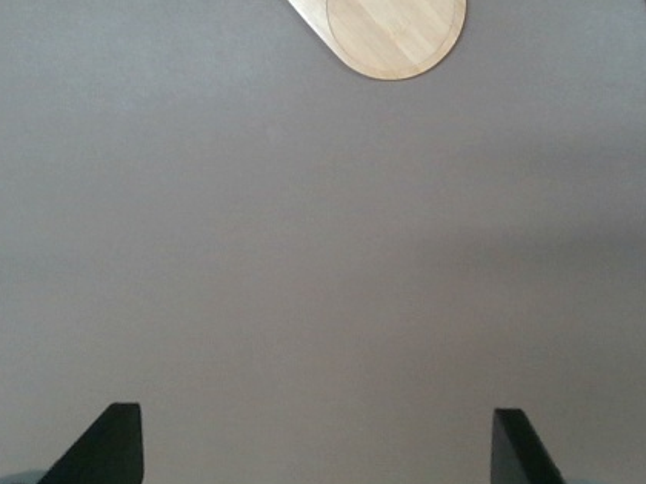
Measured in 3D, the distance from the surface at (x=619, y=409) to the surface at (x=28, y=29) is seventy-one centimetres.
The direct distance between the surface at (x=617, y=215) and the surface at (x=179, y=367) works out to forty-eight centimetres.
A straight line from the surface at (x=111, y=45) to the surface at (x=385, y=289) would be thirty-six centimetres long.
